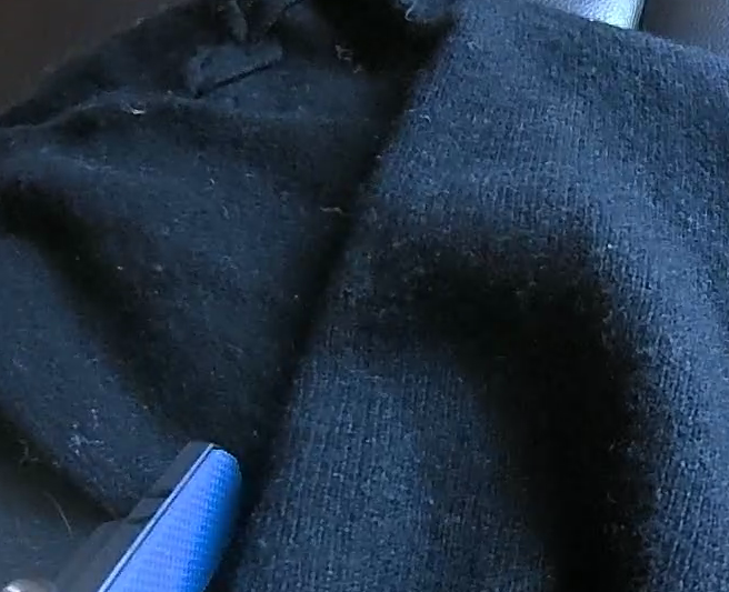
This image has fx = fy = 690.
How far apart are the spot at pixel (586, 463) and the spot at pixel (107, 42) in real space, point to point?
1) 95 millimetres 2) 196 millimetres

2)

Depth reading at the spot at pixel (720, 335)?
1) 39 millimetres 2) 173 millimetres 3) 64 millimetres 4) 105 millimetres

4)

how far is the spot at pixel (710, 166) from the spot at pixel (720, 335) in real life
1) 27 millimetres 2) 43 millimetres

2)

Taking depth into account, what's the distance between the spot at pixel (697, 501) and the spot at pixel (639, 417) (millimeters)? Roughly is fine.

16 millimetres.

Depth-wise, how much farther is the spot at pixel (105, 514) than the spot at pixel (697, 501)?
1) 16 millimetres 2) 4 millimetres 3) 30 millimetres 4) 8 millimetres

3)

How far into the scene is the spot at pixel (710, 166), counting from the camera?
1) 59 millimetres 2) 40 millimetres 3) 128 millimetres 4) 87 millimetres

3)

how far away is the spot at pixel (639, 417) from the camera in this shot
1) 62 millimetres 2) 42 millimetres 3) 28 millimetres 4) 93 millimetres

4)

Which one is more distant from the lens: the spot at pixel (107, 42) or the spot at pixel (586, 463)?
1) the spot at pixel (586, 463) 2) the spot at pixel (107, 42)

2)

